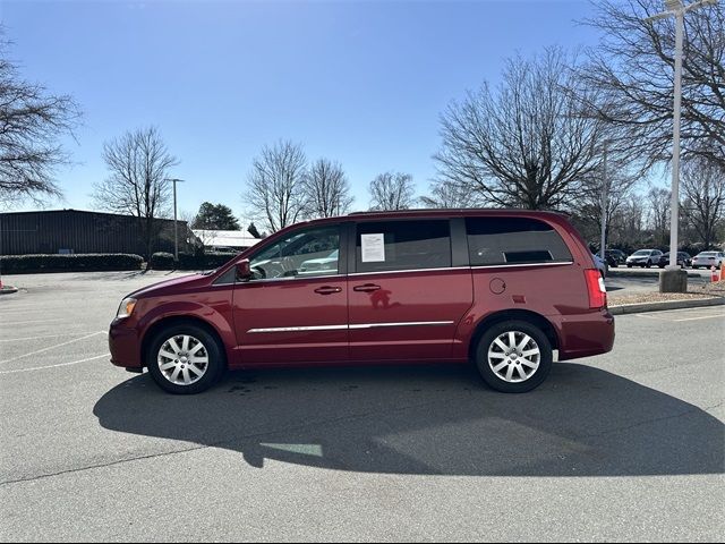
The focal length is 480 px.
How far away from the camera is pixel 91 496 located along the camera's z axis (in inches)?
119

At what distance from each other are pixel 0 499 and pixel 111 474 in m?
0.62

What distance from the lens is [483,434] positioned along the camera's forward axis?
392 centimetres

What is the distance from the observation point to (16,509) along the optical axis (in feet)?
9.45

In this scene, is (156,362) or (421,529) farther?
(156,362)

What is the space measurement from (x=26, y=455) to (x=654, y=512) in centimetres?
434

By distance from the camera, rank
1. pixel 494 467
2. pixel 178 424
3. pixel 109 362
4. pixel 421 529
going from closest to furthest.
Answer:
pixel 421 529 < pixel 494 467 < pixel 178 424 < pixel 109 362

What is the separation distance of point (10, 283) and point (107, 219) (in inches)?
1074

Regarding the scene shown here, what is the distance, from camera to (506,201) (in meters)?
30.1

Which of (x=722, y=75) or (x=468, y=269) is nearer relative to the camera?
(x=468, y=269)

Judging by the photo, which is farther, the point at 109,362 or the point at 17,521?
the point at 109,362

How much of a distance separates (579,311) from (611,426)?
127 cm

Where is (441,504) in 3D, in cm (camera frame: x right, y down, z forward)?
(48, 141, 289)

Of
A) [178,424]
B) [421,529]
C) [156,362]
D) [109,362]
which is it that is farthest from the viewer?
[109,362]

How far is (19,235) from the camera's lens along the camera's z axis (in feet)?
163

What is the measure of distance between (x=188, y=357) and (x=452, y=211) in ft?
10.4

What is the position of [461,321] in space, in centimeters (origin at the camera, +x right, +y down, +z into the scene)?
(102, 51, 492)

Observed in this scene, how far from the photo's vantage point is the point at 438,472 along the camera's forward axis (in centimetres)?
330

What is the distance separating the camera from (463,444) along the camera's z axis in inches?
147

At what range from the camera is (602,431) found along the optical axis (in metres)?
3.99

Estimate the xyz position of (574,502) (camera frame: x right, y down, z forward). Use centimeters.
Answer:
(129, 141, 291)

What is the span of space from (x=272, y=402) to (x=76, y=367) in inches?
126

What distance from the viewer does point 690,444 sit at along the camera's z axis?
3705mm
